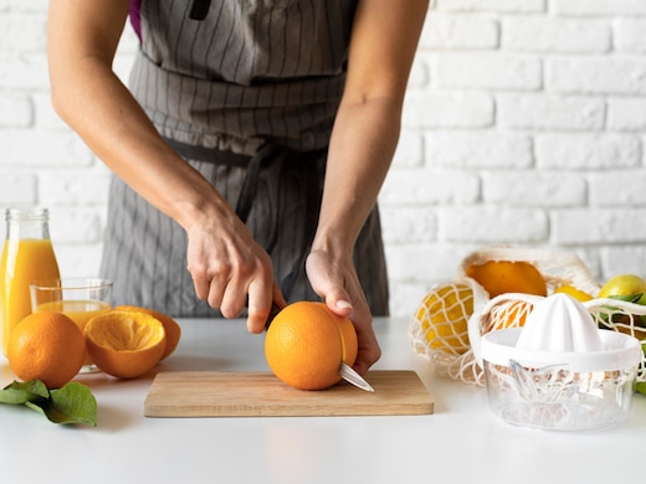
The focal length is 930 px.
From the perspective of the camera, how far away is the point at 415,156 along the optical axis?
2.13 m

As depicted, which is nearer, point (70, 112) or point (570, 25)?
point (70, 112)

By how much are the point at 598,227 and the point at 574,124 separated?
248mm

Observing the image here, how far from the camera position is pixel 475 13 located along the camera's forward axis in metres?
2.13

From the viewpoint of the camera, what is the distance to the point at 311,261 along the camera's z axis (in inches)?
40.1

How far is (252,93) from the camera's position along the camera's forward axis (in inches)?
56.3

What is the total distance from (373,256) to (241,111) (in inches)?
13.9

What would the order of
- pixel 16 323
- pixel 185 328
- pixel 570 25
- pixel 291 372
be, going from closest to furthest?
pixel 291 372 → pixel 16 323 → pixel 185 328 → pixel 570 25

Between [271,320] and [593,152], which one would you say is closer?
[271,320]

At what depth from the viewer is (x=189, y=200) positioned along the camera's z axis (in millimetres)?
1024

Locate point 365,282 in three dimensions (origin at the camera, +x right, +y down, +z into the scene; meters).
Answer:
(0.07, 0.07, 1.58)

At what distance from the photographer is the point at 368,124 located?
1.23 m

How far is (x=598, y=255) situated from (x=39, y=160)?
1305 mm

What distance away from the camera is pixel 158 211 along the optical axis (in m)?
1.50

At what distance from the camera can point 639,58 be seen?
7.22 ft

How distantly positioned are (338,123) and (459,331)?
0.37m

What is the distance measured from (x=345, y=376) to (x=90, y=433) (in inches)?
9.9

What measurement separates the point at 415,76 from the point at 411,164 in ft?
0.66

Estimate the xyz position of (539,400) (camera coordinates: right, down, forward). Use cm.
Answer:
(19, 14, 84)

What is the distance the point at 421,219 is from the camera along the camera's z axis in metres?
2.13

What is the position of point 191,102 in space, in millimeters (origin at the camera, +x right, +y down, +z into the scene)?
(-202, -216, 1443)

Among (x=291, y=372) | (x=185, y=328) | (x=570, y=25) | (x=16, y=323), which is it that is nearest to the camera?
(x=291, y=372)
